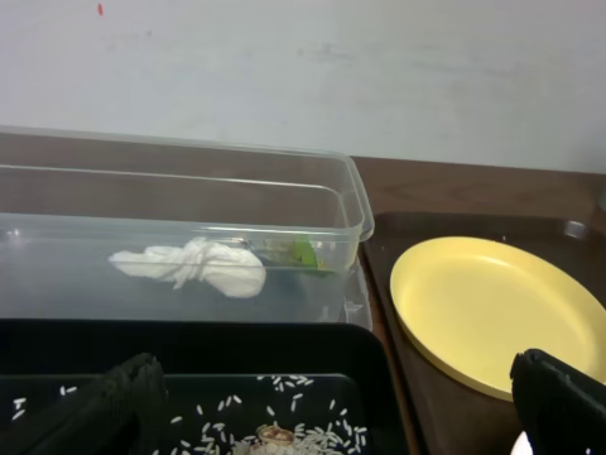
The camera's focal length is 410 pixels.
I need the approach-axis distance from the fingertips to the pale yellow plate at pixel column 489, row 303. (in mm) About 228 mm.
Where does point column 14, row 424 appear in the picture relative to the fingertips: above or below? In the picture, point column 14, row 424 is below the fingertips.
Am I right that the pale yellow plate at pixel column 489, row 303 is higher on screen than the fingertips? Yes.
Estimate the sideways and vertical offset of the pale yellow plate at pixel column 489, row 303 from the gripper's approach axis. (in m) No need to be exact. Shift 0.14 m right and 0.15 m down.
